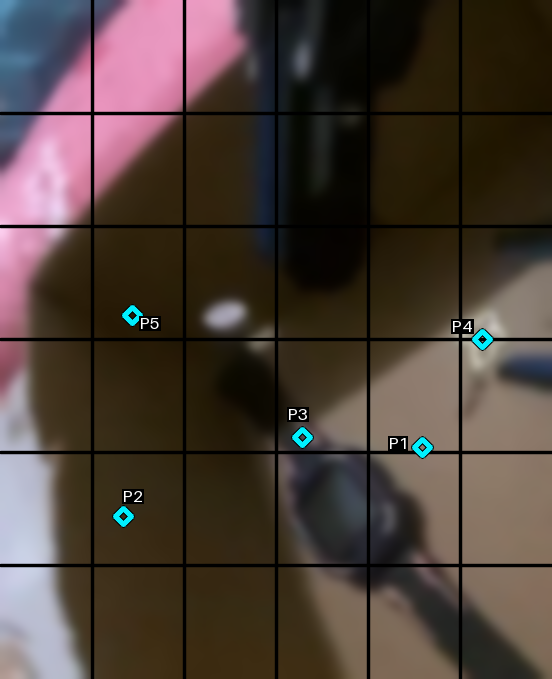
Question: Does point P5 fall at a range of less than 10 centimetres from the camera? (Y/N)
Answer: N

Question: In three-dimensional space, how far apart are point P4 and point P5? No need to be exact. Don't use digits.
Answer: fourteen centimetres

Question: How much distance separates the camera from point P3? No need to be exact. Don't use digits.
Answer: twenty-five centimetres

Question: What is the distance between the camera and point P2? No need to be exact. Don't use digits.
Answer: twenty centimetres

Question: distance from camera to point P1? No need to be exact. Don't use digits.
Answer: twenty-two centimetres

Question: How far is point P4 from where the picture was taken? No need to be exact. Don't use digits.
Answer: twenty-two centimetres

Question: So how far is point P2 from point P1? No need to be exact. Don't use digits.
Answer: eleven centimetres

